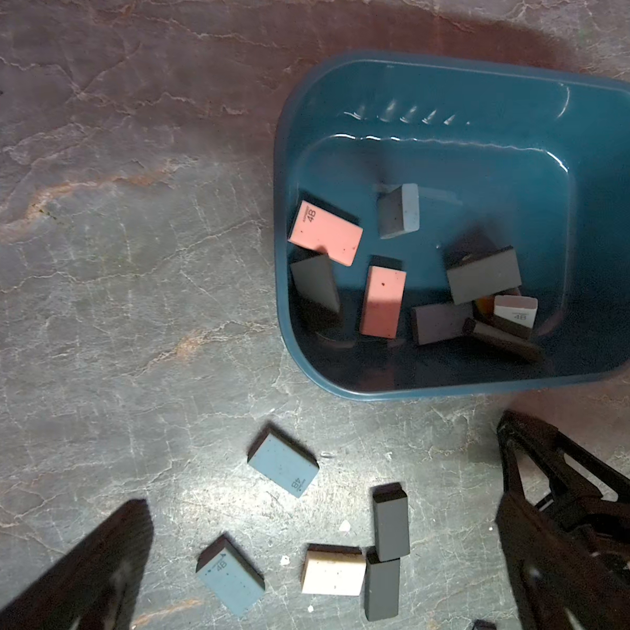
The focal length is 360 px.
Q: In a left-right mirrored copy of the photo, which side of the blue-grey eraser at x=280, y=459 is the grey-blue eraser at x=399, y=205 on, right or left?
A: left
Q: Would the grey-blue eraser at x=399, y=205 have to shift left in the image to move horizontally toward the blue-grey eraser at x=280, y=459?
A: yes
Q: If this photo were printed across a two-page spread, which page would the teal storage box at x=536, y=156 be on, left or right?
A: right
